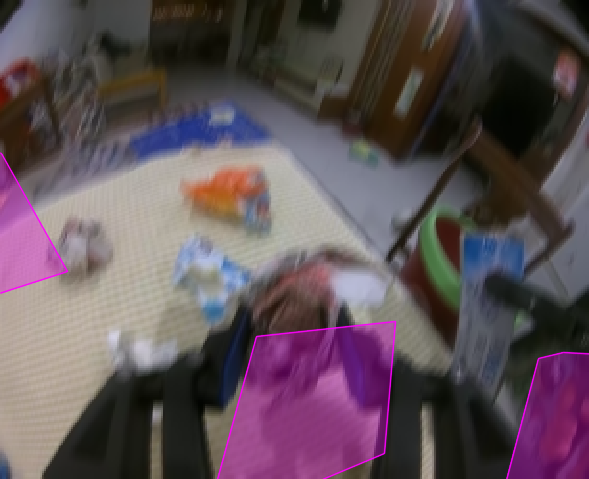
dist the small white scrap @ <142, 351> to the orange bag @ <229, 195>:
205 mm
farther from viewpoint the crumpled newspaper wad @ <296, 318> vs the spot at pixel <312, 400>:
the spot at pixel <312, 400>
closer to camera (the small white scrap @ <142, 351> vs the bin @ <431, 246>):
the small white scrap
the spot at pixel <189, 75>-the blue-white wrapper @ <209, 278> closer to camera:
the blue-white wrapper @ <209, 278>
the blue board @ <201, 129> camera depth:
449 mm
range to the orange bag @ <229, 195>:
291 mm
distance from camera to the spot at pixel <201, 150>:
387 mm
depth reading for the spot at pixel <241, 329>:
92 mm
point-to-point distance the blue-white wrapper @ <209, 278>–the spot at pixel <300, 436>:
181 mm
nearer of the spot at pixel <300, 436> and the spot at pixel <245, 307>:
the spot at pixel <245, 307>
